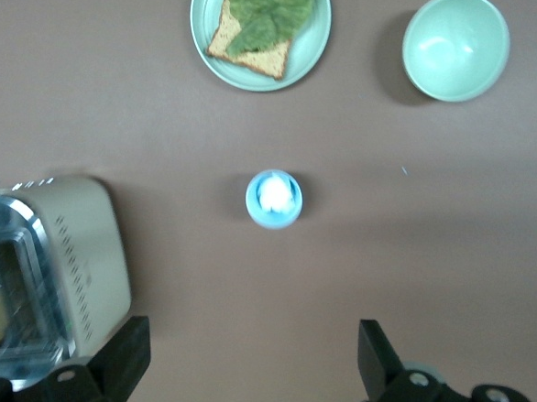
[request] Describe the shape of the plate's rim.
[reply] The plate's rim is round.
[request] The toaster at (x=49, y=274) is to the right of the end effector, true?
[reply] Nope
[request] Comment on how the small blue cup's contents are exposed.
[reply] The contents of the small blue cup look very bright and overexposed, with little detail visible.
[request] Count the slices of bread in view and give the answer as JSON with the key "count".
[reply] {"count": 1}
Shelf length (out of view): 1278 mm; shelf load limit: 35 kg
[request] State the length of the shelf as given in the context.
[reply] The shelf is 1278 mm long.
